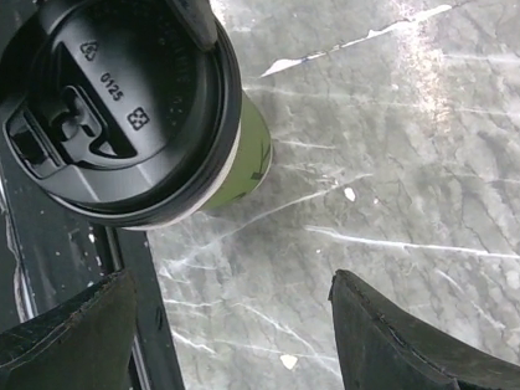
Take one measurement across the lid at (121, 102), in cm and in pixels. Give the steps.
True span ≈ 8.6 cm
Edge pixels: (20, 30), (217, 171)
Span in pixels = sqrt((217 - 20)^2 + (171 - 30)^2) = 242 px
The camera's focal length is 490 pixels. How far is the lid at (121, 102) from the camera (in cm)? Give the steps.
Distance = focal length * true span / span in pixels = 490 * 8.6 / 242 = 17.4 cm
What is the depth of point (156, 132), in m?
0.162
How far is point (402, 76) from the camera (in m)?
0.275
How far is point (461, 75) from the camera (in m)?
0.266
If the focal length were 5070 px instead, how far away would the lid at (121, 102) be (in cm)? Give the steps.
Distance = focal length * true span / span in pixels = 5070 * 8.6 / 242 = 180.2 cm
